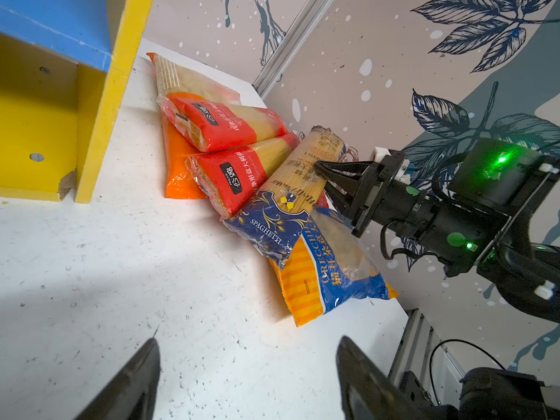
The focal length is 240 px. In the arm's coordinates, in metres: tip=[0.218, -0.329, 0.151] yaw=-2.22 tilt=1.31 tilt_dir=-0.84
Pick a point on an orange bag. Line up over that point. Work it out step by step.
Orange bag: at (179, 178)
Going straight down, the gripper lands at: (130, 406)
Gap right in the picture ~ -0.015 m, after correcting for the viewing angle (in raw pixels, the point is right of the landing spot)
Gap up in the picture ~ 0.210 m
Picture right, in the arm's axes = (cos(yaw), sin(yaw)) = (cos(-2.22), sin(-2.22)) = (-0.605, -0.797)
Picture up, in the arm's axes = (-sin(yaw), cos(yaw)) = (0.797, -0.605)
Move = gap right * picture right + gap up * picture up = -0.015 * (-0.605, -0.797) + 0.210 * (0.797, -0.605) = (0.176, -0.115) m
Goal = tip + move = (0.218, -0.329) + (0.176, -0.115) = (0.394, -0.444) m
Distance to move = sqrt(0.176**2 + (-0.115)**2) = 0.210 m
Lined up already (within 0.02 m)? 0.210 >= 0.02, so no
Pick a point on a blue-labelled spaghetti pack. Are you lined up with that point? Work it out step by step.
Blue-labelled spaghetti pack: at (291, 178)
Going straight down, the gripper lands at: (130, 406)
Gap right in the picture ~ 0.115 m
Gap up in the picture ~ 0.233 m
Picture right, in the arm's axes = (cos(yaw), sin(yaw)) = (cos(-2.22), sin(-2.22)) = (-0.605, -0.797)
Picture up, in the arm's axes = (-sin(yaw), cos(yaw)) = (0.797, -0.605)
Move = gap right * picture right + gap up * picture up = 0.115 * (-0.605, -0.797) + 0.233 * (0.797, -0.605) = (0.116, -0.233) m
Goal = tip + move = (0.218, -0.329) + (0.116, -0.233) = (0.334, -0.562) m
Distance to move = sqrt(0.116**2 + (-0.233)**2) = 0.260 m
Lined up (within 0.02 m)? 0.260 >= 0.02, so no
